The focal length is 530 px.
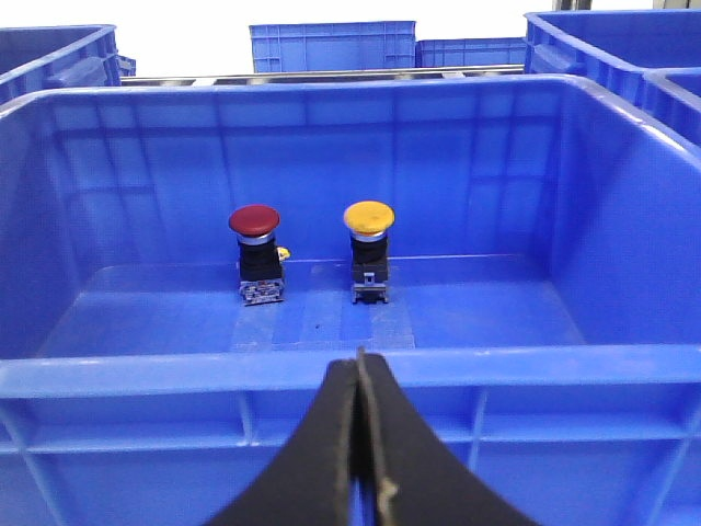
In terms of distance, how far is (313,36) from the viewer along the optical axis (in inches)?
45.05

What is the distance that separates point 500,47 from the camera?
4.391ft

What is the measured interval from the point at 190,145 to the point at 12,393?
299 millimetres

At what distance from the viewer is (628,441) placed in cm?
18.1

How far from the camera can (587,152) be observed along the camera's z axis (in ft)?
1.214

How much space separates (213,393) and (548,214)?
0.344 metres

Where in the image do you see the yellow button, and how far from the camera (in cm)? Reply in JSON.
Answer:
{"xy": [368, 217], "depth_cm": 39.4}

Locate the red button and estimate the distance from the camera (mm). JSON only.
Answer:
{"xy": [255, 221], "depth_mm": 397}

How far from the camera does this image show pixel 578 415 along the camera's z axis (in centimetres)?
17.5

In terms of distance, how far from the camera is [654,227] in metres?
0.295

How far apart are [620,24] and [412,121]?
1.306 feet

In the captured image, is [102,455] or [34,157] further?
[34,157]

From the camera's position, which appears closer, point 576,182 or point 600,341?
point 600,341

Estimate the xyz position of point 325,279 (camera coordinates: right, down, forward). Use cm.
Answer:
(-2.4, 2.4, 45.2)

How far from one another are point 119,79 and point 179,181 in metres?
0.299

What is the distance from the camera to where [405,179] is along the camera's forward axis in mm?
436

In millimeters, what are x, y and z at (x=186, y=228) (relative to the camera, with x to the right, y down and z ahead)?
(-144, -20, 462)

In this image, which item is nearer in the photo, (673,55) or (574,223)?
(574,223)

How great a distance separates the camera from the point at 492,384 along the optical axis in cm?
15.3
